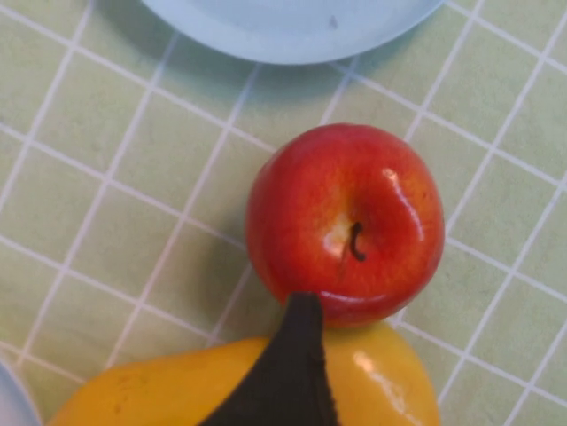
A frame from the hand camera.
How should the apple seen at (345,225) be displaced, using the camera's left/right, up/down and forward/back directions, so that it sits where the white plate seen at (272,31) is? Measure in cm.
2.7cm to the left / 8.8cm up / 5.0cm forward

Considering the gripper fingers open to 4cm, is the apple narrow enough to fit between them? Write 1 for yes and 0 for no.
0

